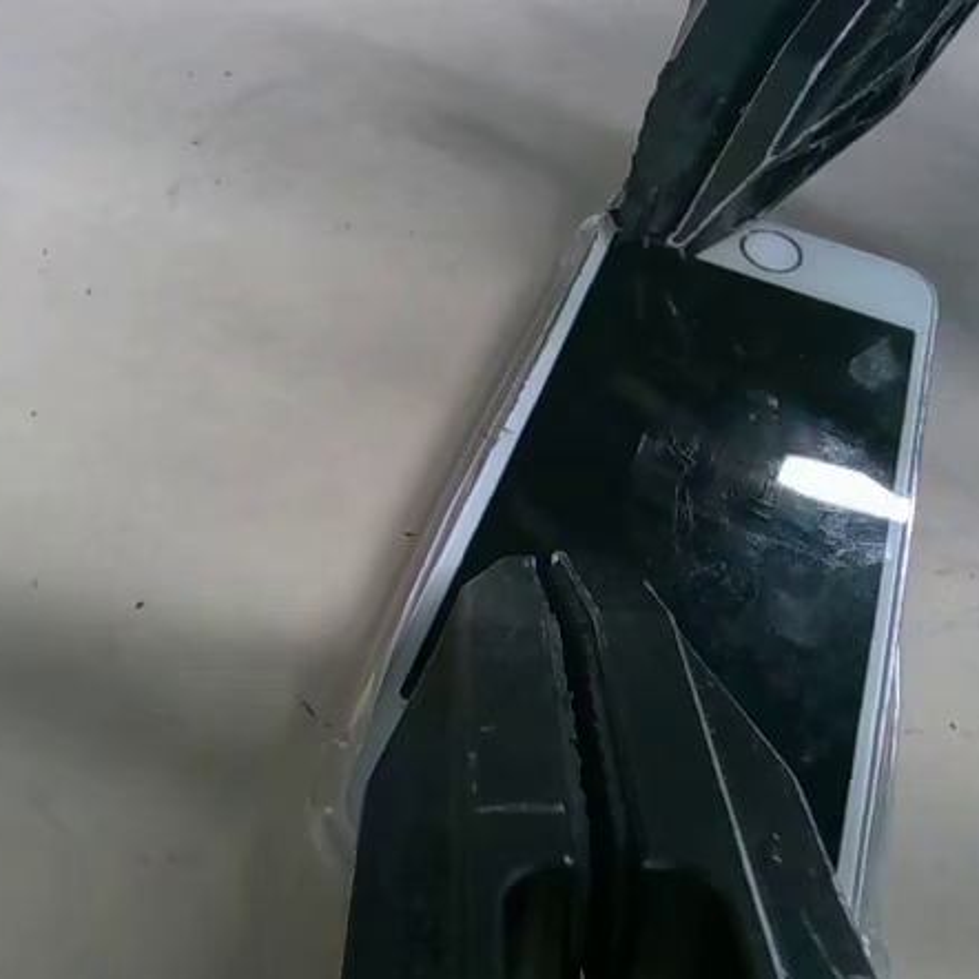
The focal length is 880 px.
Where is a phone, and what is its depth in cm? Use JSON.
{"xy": [707, 419], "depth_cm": 12.8}
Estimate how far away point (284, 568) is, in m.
0.107
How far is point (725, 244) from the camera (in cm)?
14.7
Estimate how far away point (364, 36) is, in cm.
18.1
